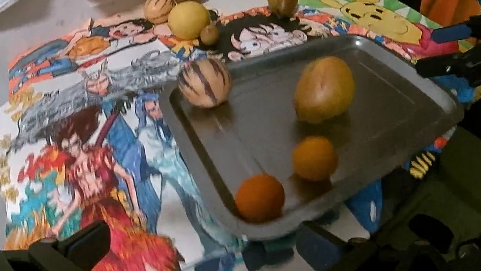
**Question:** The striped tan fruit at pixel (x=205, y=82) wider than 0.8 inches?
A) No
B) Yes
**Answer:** B

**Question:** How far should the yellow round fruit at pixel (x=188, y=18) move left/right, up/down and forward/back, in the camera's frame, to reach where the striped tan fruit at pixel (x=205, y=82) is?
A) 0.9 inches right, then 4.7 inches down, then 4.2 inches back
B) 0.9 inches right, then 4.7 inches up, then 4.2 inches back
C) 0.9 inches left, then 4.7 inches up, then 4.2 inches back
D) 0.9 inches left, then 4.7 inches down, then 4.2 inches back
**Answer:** A

